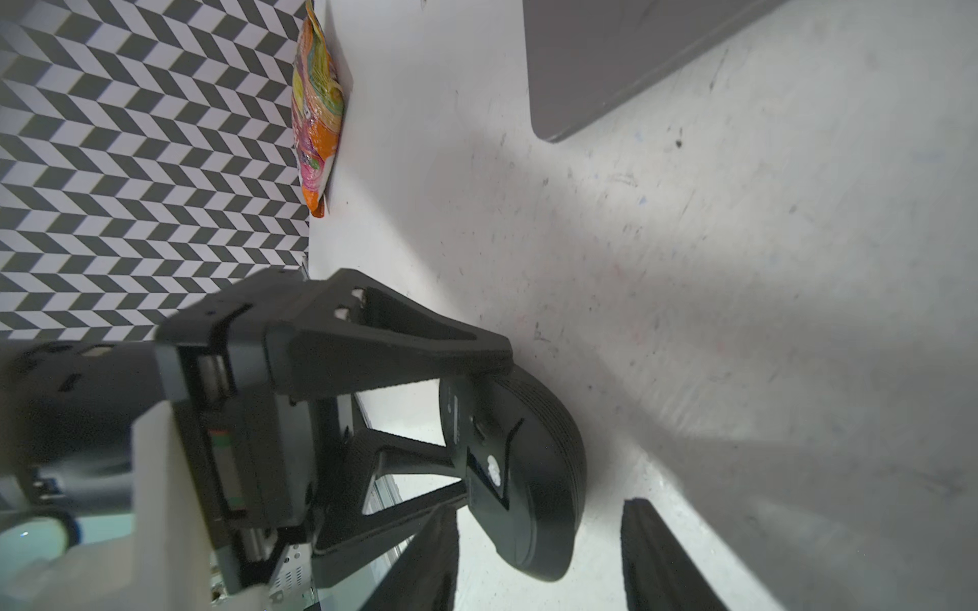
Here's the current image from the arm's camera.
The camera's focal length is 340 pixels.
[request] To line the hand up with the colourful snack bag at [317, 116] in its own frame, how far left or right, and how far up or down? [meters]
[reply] Move 0.176 meters to the left and 0.099 meters up.
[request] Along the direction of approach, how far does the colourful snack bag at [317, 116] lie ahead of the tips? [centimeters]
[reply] Approximately 29.5 centimeters.
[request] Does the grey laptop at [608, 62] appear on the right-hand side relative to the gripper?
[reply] Yes
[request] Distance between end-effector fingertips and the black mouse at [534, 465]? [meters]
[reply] Estimated at 0.018 meters.
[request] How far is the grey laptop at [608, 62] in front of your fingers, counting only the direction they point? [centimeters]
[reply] Estimated 6.1 centimeters.
